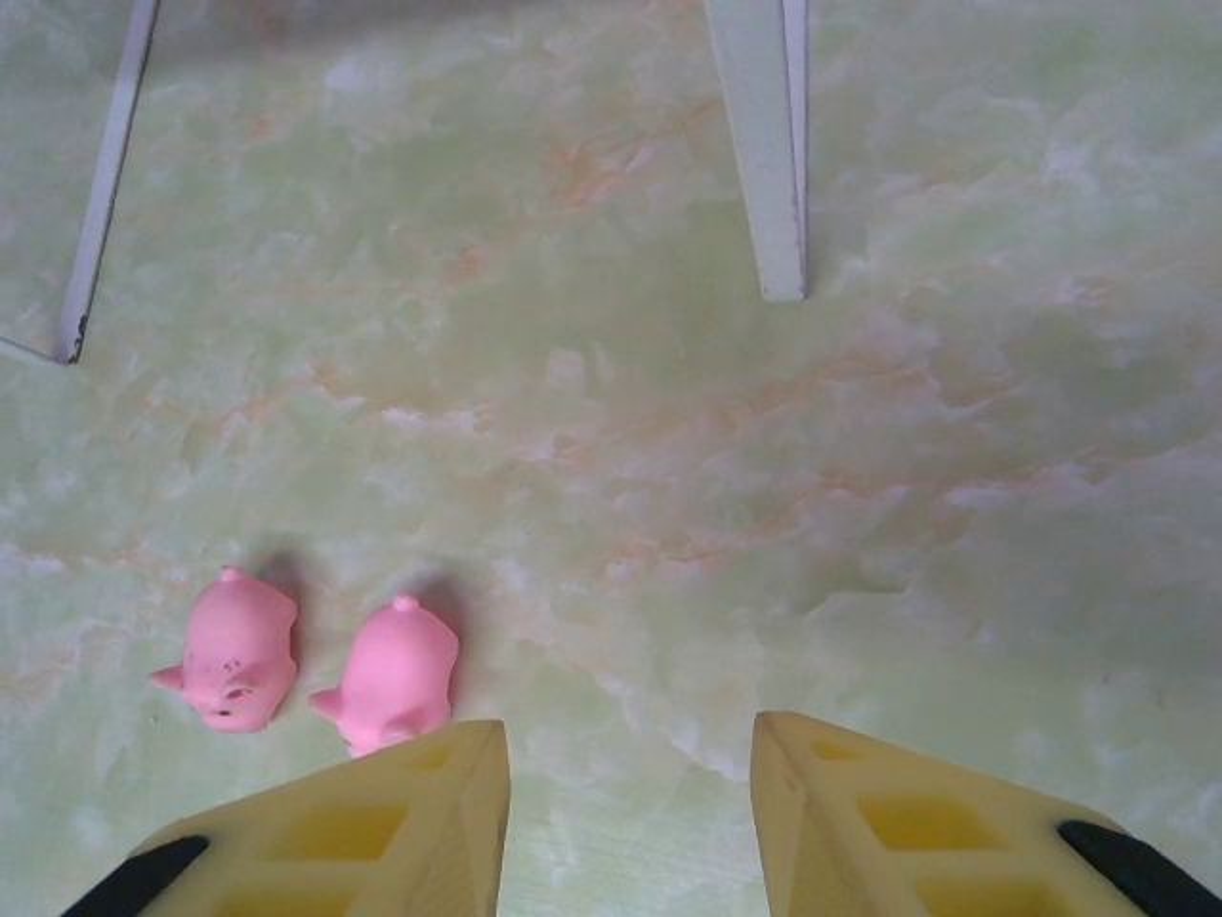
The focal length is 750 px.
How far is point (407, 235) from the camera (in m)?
0.267
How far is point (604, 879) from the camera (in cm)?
20.0
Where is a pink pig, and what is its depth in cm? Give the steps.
Pixel: (235, 677)
Edges: (190, 626), (289, 686)
Apparent span = √((289 - 190)² + (686 - 626)²) = 116 px
Actual span ≈ 3.5 cm
Distance from the camera = focal length × actual span / apparent span = 750 × 3.5 / 116 = 22.6 cm
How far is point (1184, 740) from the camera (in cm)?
17.4
